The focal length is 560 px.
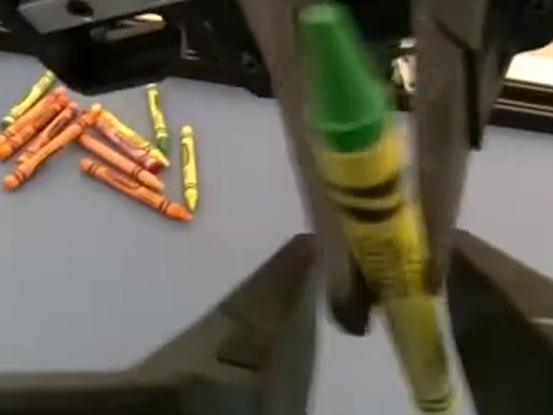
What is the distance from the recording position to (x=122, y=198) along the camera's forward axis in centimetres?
37.6

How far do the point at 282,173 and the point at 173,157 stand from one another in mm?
81

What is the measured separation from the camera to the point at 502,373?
7.7 centimetres

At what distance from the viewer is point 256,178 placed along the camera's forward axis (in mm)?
410

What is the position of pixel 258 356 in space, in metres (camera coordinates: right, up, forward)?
(-0.002, -0.017, 0.064)

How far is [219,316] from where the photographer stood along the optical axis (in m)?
0.073

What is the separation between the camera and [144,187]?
38.4 cm

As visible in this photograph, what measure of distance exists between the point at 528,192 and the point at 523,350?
1.347ft

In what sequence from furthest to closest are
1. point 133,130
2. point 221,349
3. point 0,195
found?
1. point 133,130
2. point 0,195
3. point 221,349

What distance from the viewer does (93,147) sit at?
40.2 centimetres

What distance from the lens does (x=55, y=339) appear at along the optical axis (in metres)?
0.293

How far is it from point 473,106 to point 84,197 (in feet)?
1.080

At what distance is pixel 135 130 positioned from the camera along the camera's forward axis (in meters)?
0.434

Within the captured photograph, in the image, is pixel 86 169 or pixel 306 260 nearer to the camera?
pixel 306 260

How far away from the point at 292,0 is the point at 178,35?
59mm

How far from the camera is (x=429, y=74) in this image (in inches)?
3.27

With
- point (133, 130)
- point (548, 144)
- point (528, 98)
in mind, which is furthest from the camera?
point (528, 98)

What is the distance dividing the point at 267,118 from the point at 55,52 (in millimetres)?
338

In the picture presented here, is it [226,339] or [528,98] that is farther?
[528,98]

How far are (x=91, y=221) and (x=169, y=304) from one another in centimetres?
8.3

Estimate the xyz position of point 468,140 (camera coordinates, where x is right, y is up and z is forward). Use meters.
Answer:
(0.030, 0.010, 0.082)

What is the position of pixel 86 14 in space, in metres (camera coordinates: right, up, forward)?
(-0.045, 0.046, 0.133)
